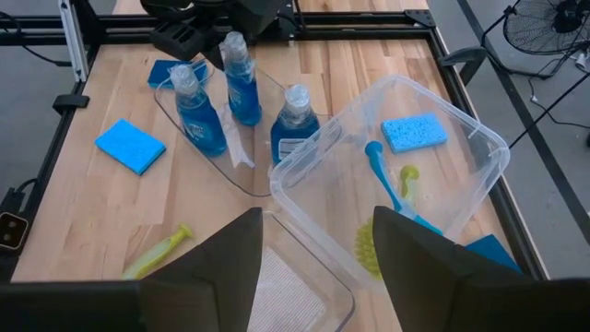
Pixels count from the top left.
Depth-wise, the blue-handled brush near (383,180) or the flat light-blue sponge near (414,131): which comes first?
blue-handled brush
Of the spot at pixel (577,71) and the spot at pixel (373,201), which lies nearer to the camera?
spot at pixel (373,201)
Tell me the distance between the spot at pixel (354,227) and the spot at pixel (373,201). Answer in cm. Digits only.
6
